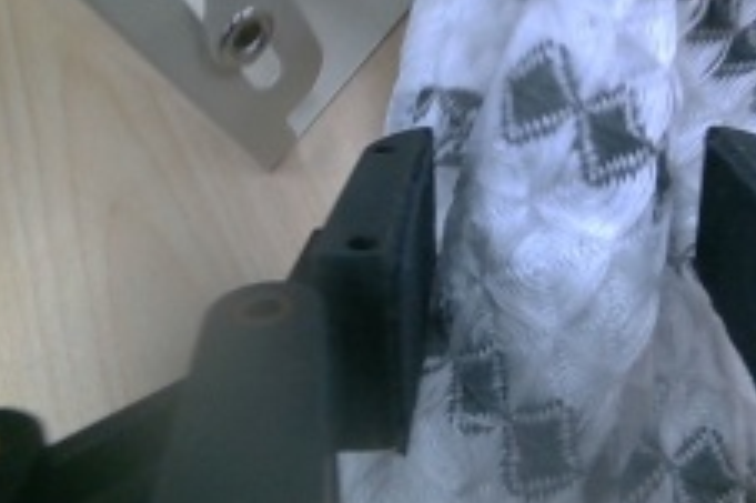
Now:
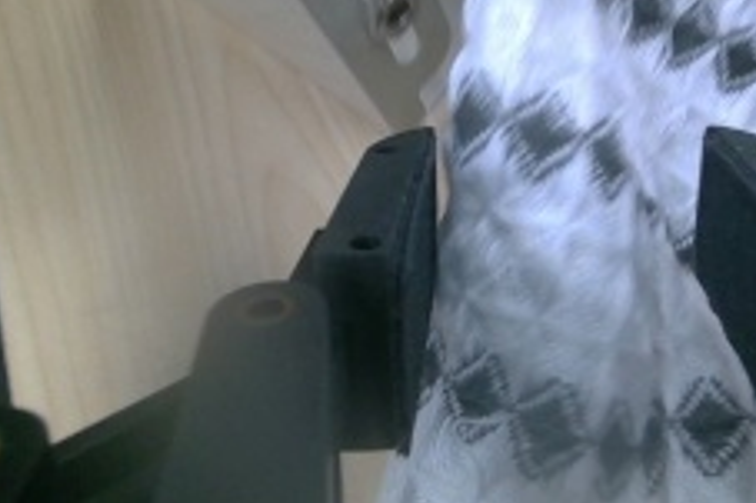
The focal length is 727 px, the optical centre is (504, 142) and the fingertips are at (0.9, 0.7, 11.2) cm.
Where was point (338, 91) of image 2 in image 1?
[193, 114]
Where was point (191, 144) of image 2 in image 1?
[20, 170]
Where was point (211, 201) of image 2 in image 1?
[41, 238]
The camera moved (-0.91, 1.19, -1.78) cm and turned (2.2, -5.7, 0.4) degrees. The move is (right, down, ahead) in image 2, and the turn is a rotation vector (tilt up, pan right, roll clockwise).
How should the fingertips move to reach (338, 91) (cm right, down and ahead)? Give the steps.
Match in image 1: (193, 114)
Lens distortion: small
Corrected for the turn = (193, 114) rotated by (-2.2, 5.7, -0.4) degrees = (275, 144)
Shift in x = 275 - 338 = -63 px
Pixels from centre = 275 - 504 = -229 px
Depth = (focal length * move right - pixels from centre * move ahead) / shift = (727 * (-0.91) - (-229) * (-1.78)) / (-63) = (-661.57 - 407.62) / (-63) = -1069.19 / (-63) = 17.0 cm
Right of the camera = (x - centre x) * depth / focal length = (338 - 504) * 17.0 / 727 = -3.9 cm
Down from the camera = (y - centre y) * depth / focal length = (91 - 142) * 17.0 / 727 = -1.2 cm
Offset = (right, down, depth) - fingertips = (-3.9, -1.2, 17.0) - (0.9, 0.7, 11.2) = (-4.8, -1.9, 5.8) cm
Would the fingertips close on that exact spot? no
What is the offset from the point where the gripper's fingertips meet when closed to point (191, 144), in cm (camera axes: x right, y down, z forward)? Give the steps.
Match in image 1: (20, 170)
Lens distortion: small
Corrected for the turn = (20, 170) rotated by (-2.2, 5.7, -0.4) degrees = (118, 199)
Shift in x = 118 - 191 = -73 px
Pixels from centre = 118 - 504 = -386 px
Depth = (focal length * move right - pixels from centre * move ahead) / shift = (727 * (-0.91) - (-386) * (-1.78)) / (-73) = (-661.57 - 687.08) / (-73) = -1348.65 / (-73) = 18.5 cm
Right of the camera = (x - centre x) * depth / focal length = (191 - 504) * 18.5 / 727 = -8.0 cm
Down from the camera = (y - centre y) * depth / focal length = (144 - 142) * 18.5 / 727 = 0.1 cm
Offset = (right, down, depth) - fingertips = (-8.0, 0.1, 18.5) - (0.9, 0.7, 11.2) = (-8.9, -0.6, 7.3) cm
Would the fingertips close on that exact spot? no
